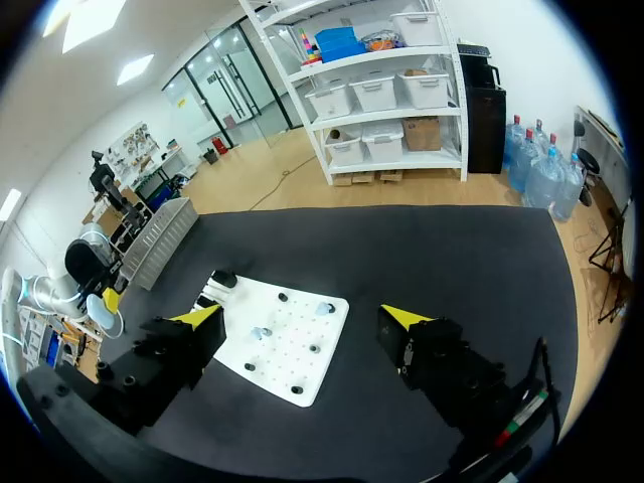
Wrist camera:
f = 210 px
<question>Which is closer to the camera if you compare the spot at pixel column 214, row 239 and the spot at pixel column 264, row 178?</question>
<answer>The spot at pixel column 214, row 239 is nearer the lens.</answer>
<question>What's the depth to the spot at pixel column 144, row 177?</question>
<answer>Looks like 2919 millimetres.</answer>
<question>Which of the spot at pixel column 337, row 385 and the spot at pixel column 453, row 111 is the camera farther from?</question>
<answer>I'd go with the spot at pixel column 453, row 111.</answer>
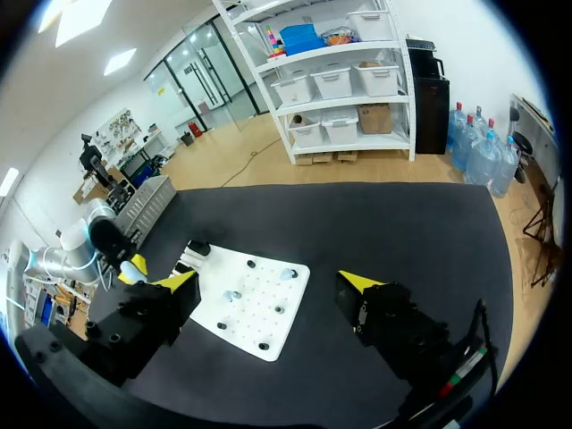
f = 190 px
<question>Which is closer to the camera if you compare the spot at pixel column 318, row 204 and the spot at pixel column 350, row 330?</question>
<answer>The spot at pixel column 350, row 330 is nearer the lens.</answer>
<question>What's the depth to the spot at pixel column 416, row 93?</question>
<answer>Looks like 907 millimetres.</answer>
<question>Which of the spot at pixel column 322, row 178 and the spot at pixel column 328, row 188 is the camera farther from?</question>
<answer>I'd go with the spot at pixel column 322, row 178.</answer>
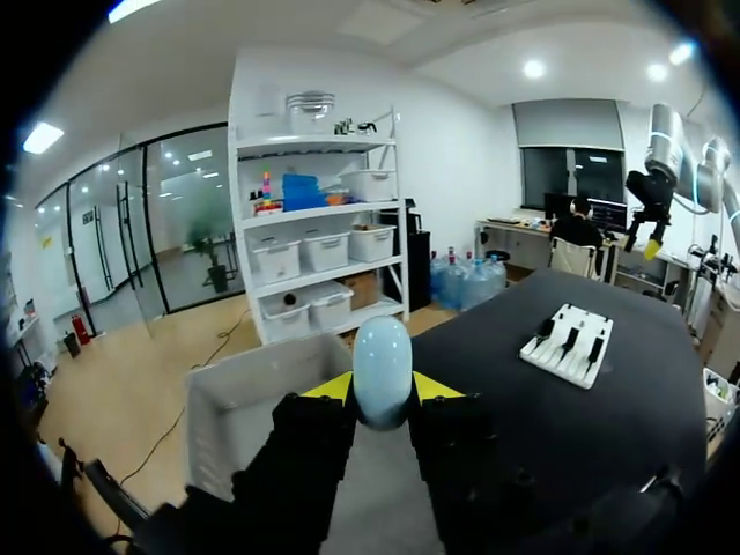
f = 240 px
<question>Which is closer to the camera if you compare the spot at pixel column 264, row 416 and the spot at pixel column 520, row 110?</question>
<answer>The spot at pixel column 264, row 416 is nearer the lens.</answer>
<question>What's the depth to the spot at pixel column 244, row 101?</question>
<answer>Looks like 1306 millimetres.</answer>
<question>Which of the spot at pixel column 273, row 206 and the spot at pixel column 538, row 134 is the camera farther from?</question>
<answer>I'd go with the spot at pixel column 538, row 134.</answer>
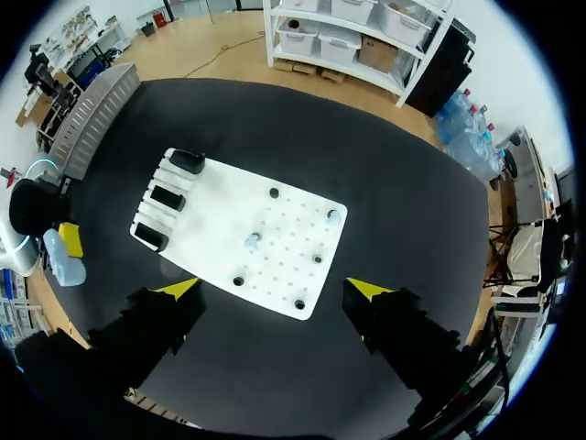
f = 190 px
<question>What's the depth to the spot at pixel column 284, row 193?</question>
<answer>Looks like 252 millimetres.</answer>
<question>Which of the spot at pixel column 323, row 323 and the spot at pixel column 243, row 125 is the camera farther from?</question>
<answer>I'd go with the spot at pixel column 243, row 125.</answer>
